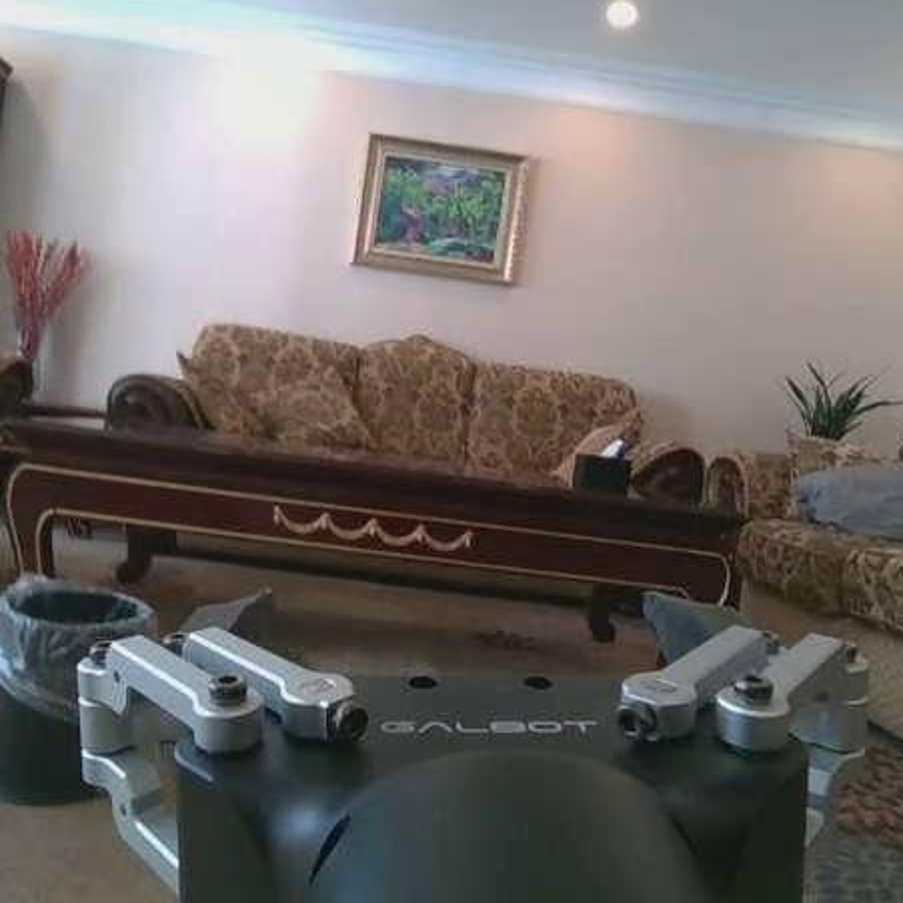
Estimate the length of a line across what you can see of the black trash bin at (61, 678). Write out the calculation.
Physical span ~ 33.6 cm
Edges: (36, 804), (79, 588)
Apparent span = sqrt((79 - 36)**2 + (804 - 588)**2) = 220 px
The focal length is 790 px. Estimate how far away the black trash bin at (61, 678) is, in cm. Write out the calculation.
Distance = focal length * physical span / apparent span = 790 * 33.6 / 220 = 120.7 cm
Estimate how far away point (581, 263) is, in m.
3.897
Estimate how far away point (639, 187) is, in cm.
390.0
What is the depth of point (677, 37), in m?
3.567
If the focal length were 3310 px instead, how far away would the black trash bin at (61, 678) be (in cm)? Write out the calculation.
Distance = focal length * physical span / apparent span = 3310 * 33.6 / 220 = 505.5 cm
